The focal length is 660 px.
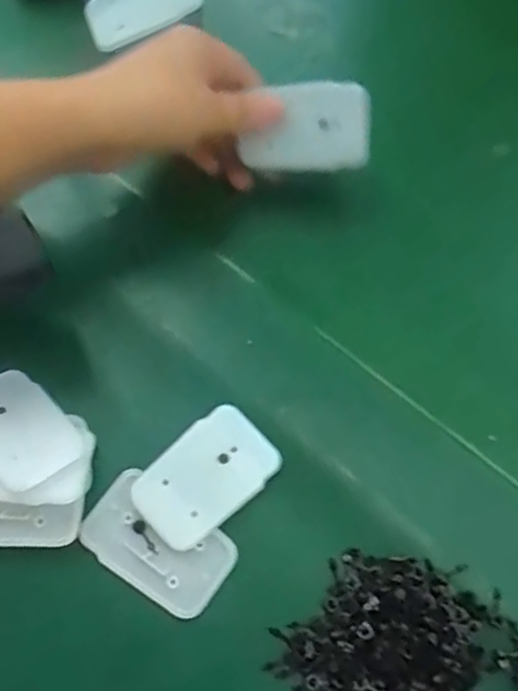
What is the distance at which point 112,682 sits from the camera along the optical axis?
0.303 metres

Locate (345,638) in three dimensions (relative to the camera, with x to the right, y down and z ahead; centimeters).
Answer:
(4.0, 13.4, 30.0)

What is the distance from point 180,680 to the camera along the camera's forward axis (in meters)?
0.301

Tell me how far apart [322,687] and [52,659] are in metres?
0.127

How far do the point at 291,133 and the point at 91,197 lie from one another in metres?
0.115

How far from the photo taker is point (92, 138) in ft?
0.973

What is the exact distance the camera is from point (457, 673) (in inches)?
11.70

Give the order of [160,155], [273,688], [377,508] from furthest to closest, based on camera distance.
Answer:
[160,155] > [377,508] > [273,688]

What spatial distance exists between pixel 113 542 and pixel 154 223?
0.180m

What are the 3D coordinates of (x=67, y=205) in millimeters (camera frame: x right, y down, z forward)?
(-105, -77, 362)

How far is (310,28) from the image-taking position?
44.5 centimetres

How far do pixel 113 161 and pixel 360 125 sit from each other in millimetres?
134

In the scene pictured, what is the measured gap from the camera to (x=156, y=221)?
38.4 cm

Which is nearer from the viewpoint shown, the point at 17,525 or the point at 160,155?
the point at 17,525

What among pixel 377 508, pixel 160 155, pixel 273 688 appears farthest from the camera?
pixel 160 155

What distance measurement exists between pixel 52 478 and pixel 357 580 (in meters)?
0.150

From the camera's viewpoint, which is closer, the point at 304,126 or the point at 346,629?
the point at 346,629

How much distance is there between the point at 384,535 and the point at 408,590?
3.7 cm

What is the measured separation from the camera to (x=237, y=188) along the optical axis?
0.383 meters

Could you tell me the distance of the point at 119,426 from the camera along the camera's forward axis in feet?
1.136

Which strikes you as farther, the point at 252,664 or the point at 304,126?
the point at 304,126

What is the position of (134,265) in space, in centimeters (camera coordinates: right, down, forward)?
(-7.1, -4.6, 37.6)

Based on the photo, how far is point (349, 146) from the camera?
362 mm
